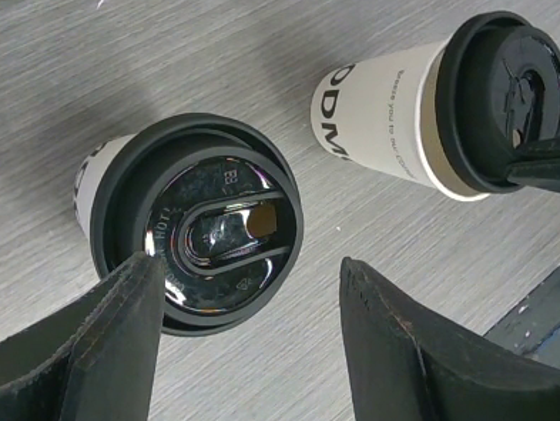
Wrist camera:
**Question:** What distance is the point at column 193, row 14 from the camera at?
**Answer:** 316 mm

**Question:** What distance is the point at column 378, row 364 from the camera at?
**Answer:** 103 mm

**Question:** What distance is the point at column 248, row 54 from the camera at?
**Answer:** 338 mm

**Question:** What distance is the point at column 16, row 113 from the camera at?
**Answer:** 277 mm

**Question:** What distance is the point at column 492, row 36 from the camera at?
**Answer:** 259 mm

